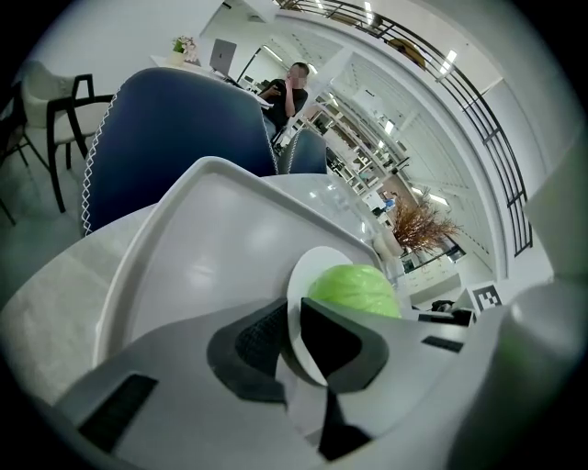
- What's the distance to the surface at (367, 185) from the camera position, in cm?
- Along the camera's viewing axis, the surface at (367, 185) is 227.6 centimetres out.
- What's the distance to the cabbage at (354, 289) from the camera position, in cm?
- Along the camera's viewing axis, the cabbage at (354, 289) is 10.3 centimetres out.
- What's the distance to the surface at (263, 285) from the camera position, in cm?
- Along the camera's viewing axis, the surface at (263, 285) is 11.7 centimetres out.
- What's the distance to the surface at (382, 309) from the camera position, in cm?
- Along the camera's viewing axis, the surface at (382, 309) is 9.6 centimetres out.
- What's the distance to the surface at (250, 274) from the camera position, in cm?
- Along the camera's viewing axis, the surface at (250, 274) is 11.4 centimetres out.
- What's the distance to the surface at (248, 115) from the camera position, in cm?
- Along the camera's viewing axis, the surface at (248, 115) is 24.8 centimetres out.
